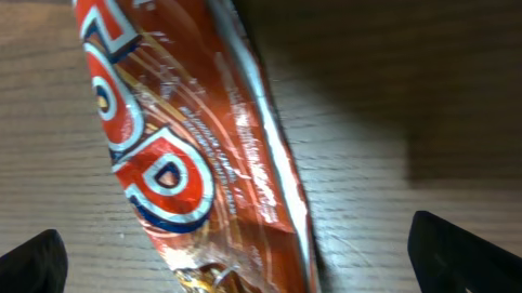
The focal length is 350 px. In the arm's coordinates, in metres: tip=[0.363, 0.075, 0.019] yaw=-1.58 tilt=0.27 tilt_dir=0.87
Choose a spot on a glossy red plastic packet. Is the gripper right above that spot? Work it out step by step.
Glossy red plastic packet: at (204, 172)
Where the gripper would land: (233, 231)
Gap right in the picture ≈ -0.009 m
Gap up in the picture ≈ 0.018 m
Picture right, in the arm's axes = (cos(yaw), sin(yaw)) = (cos(-1.58), sin(-1.58)) = (-0.009, -1.000)
Picture up, in the arm's axes = (-sin(yaw), cos(yaw)) = (1.000, -0.009)
Move = gap right · picture right + gap up · picture up = -0.009 · (-0.009, -1.000) + 0.018 · (1.000, -0.009) = (0.018, 0.009) m
New position = tip + move = (0.363, 0.075) + (0.018, 0.009) = (0.381, 0.084) m
Distance to move = √(0.018² + 0.009²) = 0.02012 m
Lined up (within 0.02 m)? 0.02012 ≥ 0.02, so no
